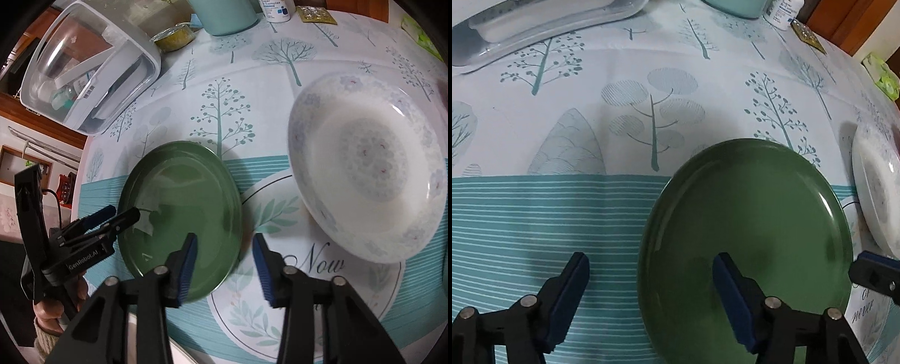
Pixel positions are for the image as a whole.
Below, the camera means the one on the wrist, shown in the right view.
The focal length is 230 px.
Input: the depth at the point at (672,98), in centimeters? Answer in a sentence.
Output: From the lens, the point at (672,98) is about 17.7 cm away.
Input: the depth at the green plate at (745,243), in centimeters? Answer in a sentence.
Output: From the lens, the green plate at (745,243) is about 13.9 cm away.
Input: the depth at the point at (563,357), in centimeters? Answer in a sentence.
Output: From the lens, the point at (563,357) is about 9.2 cm away.
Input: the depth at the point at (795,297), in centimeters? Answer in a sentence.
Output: From the lens, the point at (795,297) is about 13.5 cm away.
